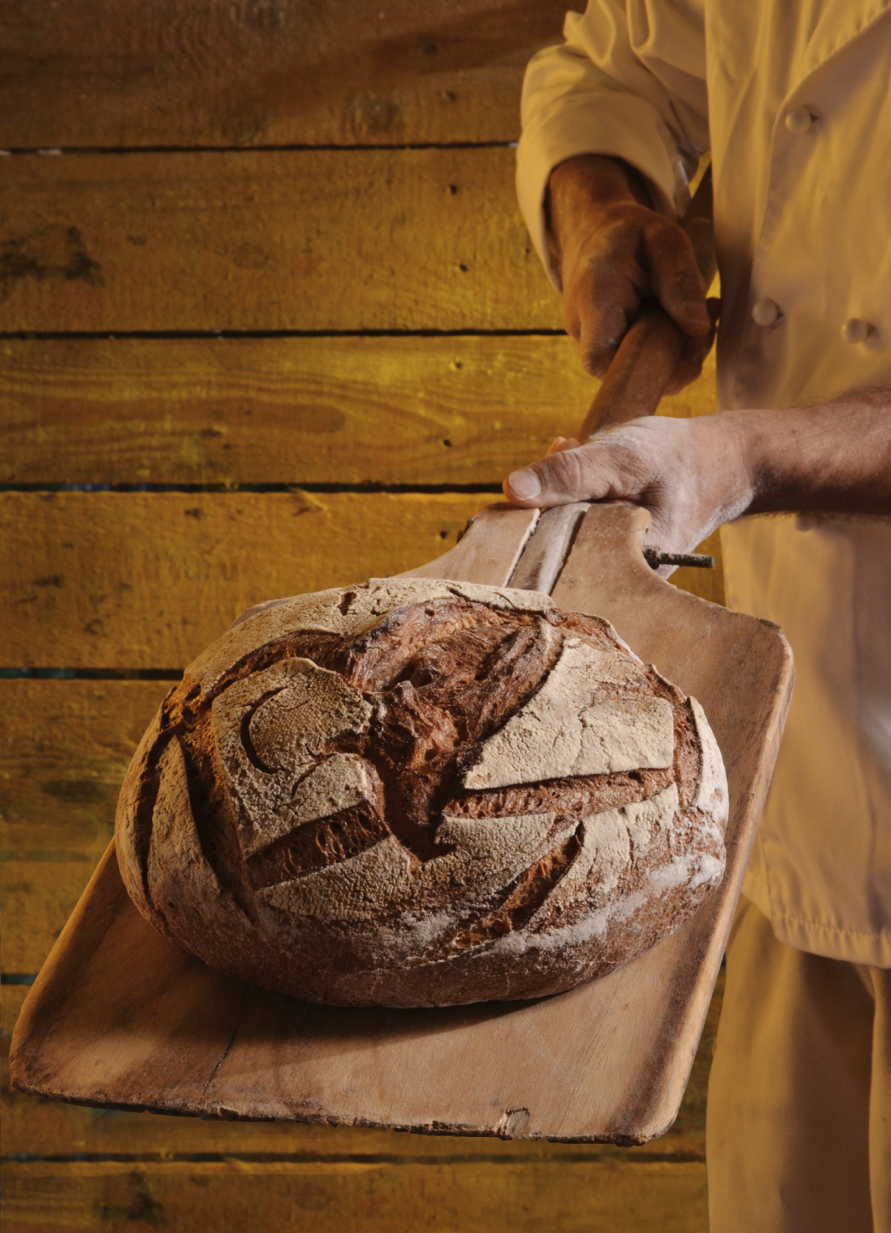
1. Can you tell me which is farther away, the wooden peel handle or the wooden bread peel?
The wooden peel handle.
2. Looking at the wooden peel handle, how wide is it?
3.8 centimeters.
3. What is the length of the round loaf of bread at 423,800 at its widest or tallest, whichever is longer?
29.1 centimeters.
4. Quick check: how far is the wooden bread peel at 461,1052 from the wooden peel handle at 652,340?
52.9 centimeters.
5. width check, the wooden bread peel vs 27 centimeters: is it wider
Yep.
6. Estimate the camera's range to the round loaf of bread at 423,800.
64.3 centimeters.
